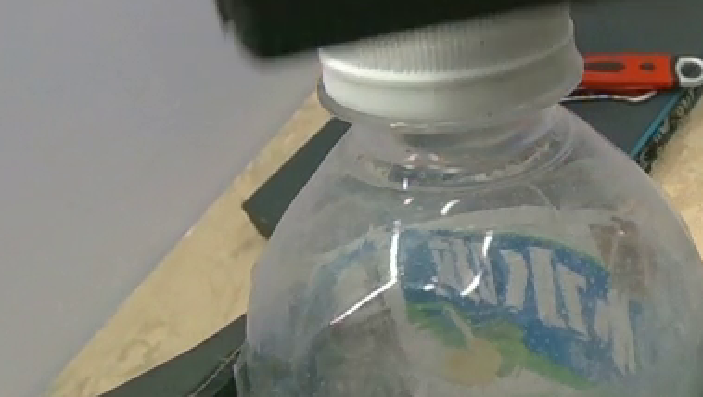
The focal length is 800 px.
Estimate the camera's range to the surface at column 277, row 373. 10.2 centimetres.
If I'm looking through this camera, how far away is the labelled bottle at pixel column 475, row 316? 9.0 centimetres.
Depth of the surface at column 153, row 234 minus depth of the surface at column 459, row 245? 72.1 centimetres.
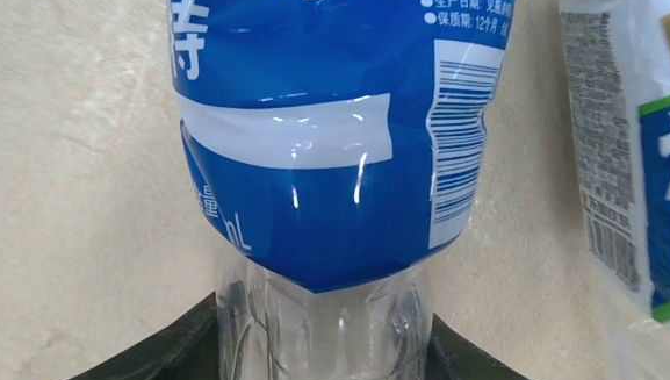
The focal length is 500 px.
Estimate the camera's range to the blue-labelled bottle at pixel column 335, row 107. 7.3 centimetres.
If I'm looking through this camera, how far away is the surface at column 661, row 318? 10.5 centimetres.
Depth of the surface at column 79, row 79 minus depth of the surface at column 595, row 148? 3.5 centimetres.
